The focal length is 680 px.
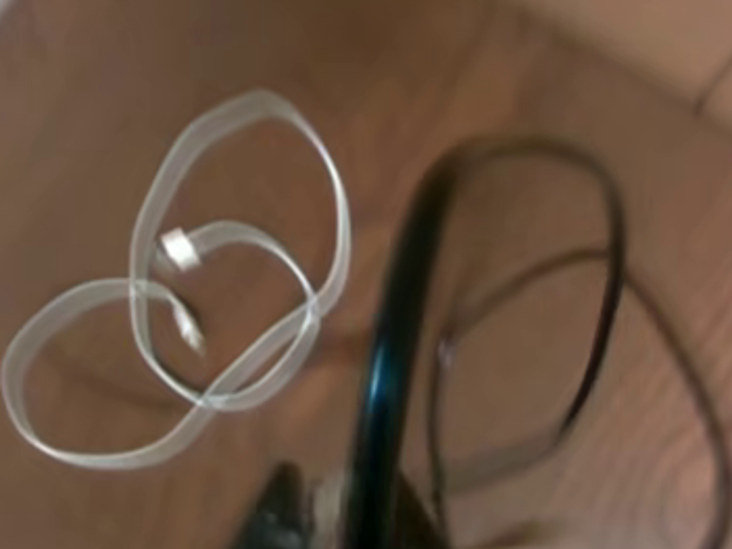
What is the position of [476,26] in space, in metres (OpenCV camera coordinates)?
(0.062, -0.141, 0.391)

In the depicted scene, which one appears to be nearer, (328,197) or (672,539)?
(672,539)

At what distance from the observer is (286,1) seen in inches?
16.30

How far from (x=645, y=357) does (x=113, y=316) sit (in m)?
0.30

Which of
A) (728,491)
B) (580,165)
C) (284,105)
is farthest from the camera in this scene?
(284,105)

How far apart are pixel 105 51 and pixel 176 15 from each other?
53 millimetres

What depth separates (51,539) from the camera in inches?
15.07

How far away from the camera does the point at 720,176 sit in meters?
0.36

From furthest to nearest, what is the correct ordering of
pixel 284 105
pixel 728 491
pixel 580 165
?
pixel 284 105 > pixel 580 165 > pixel 728 491

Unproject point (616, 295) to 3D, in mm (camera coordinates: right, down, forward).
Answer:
(127, 11, 354)

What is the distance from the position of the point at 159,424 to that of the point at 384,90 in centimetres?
23.3

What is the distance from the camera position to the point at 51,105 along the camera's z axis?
0.43 meters

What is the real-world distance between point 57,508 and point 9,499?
0.03 m

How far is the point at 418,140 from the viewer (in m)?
0.39

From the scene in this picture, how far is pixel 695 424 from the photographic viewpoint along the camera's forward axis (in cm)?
33.8

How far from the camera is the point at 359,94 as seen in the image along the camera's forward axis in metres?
0.40

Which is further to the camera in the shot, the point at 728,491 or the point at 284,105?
the point at 284,105

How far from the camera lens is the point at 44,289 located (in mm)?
410

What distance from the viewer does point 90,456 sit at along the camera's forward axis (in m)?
0.39

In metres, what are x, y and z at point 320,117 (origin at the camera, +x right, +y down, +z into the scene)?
(-0.028, -0.092, 0.397)

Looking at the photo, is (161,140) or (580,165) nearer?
(580,165)

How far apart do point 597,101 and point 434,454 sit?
0.677ft

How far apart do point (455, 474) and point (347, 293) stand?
112 millimetres
